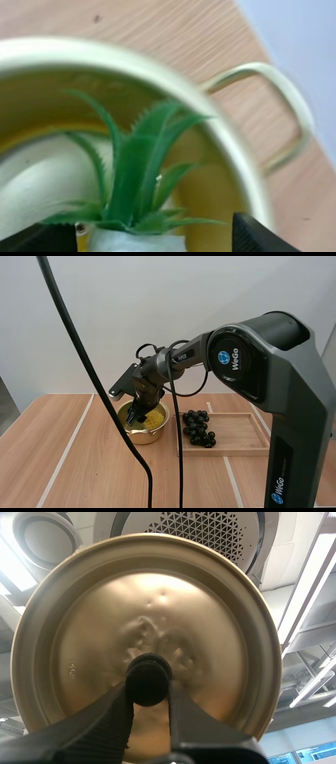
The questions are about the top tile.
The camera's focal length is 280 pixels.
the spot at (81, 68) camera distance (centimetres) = 11.4
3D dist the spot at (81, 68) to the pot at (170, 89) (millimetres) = 36
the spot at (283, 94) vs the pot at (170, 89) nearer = pot at (170, 89)
